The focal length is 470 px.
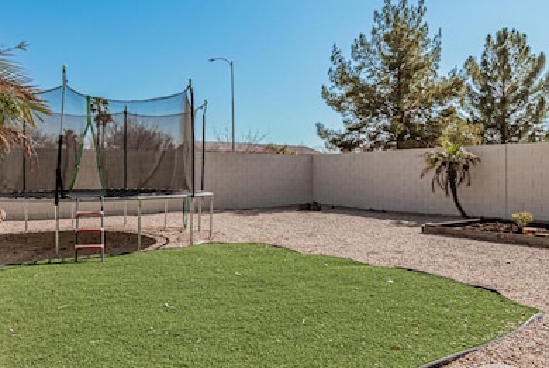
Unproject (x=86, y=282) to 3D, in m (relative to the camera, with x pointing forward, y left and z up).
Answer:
(4.42, 1.81, -0.95)

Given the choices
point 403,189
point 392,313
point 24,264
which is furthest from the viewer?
point 403,189

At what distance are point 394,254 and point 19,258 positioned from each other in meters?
4.80

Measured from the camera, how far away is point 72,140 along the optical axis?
697 cm

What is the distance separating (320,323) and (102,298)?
72.8 inches

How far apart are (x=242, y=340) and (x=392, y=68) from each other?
1499cm

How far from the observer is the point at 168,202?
11166mm

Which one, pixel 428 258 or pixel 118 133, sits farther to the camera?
pixel 118 133

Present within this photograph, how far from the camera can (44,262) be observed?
17.6ft

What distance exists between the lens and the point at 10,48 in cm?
306

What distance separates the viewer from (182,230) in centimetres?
839

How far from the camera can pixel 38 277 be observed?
15.1 ft

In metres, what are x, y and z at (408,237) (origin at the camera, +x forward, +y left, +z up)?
(7.85, -2.16, -0.86)

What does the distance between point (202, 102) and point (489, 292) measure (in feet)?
18.8

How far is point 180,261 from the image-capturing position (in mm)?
5484

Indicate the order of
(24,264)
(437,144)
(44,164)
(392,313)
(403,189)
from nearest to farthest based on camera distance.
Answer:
(392,313) < (24,264) < (44,164) < (403,189) < (437,144)

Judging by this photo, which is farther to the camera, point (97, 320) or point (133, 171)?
point (133, 171)

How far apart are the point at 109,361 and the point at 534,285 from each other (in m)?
3.96

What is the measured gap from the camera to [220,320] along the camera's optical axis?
3346 mm

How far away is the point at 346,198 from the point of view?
520 inches

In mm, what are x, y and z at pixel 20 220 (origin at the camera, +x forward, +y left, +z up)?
(9377, 5252, -759)

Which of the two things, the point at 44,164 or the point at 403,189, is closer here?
the point at 44,164

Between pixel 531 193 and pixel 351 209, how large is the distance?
433cm
